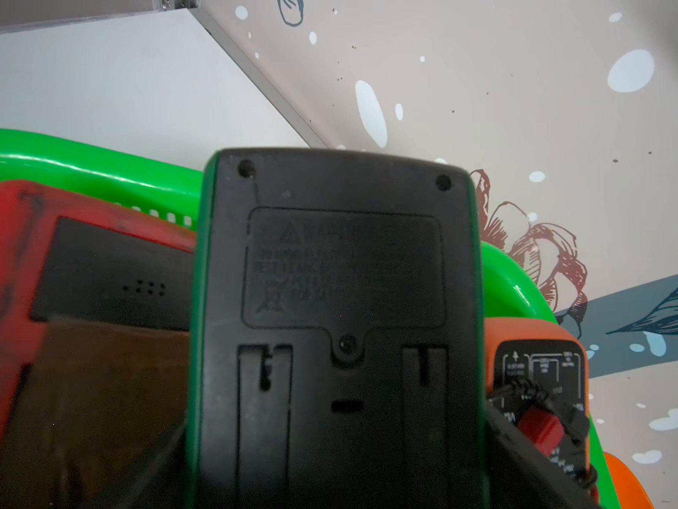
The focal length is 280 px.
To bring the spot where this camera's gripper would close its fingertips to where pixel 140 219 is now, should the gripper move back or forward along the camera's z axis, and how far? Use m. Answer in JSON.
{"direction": "forward", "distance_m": 0.022}

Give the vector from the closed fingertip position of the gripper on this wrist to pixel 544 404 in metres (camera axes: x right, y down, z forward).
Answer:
(0.086, 0.010, 0.024)

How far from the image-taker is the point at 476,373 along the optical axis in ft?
0.24

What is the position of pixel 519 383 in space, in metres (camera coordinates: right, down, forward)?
(0.075, 0.050, 0.119)

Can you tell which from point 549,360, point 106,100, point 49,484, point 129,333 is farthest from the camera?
point 106,100

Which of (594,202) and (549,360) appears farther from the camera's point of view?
(594,202)

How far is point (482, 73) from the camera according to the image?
0.23m

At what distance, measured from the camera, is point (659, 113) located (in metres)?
0.19

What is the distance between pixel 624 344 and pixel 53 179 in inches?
17.73

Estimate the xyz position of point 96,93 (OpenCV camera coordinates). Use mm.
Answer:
(-198, -123, 230)

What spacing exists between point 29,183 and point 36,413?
74mm

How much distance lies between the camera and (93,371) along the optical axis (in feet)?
0.30

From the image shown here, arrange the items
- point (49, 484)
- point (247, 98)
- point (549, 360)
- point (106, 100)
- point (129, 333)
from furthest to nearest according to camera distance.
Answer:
1. point (247, 98)
2. point (106, 100)
3. point (549, 360)
4. point (129, 333)
5. point (49, 484)

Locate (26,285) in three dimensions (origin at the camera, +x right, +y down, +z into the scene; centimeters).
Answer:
(-9.7, 0.9, 8.9)

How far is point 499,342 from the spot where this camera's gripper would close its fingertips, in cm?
7.5

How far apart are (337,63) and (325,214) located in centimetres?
28.2

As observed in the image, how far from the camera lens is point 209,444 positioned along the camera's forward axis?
0.07 m

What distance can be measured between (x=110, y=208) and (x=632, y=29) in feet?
1.00

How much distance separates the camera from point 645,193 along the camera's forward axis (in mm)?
216

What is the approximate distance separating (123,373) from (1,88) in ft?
0.83

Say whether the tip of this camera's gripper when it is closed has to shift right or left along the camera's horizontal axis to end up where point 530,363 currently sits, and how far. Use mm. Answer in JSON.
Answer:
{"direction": "right", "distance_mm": 83}

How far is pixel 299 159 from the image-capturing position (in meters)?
0.07

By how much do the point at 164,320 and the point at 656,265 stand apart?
1.167 ft

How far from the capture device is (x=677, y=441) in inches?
12.07

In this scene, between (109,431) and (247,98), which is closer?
(109,431)

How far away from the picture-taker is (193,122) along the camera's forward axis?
0.848 feet
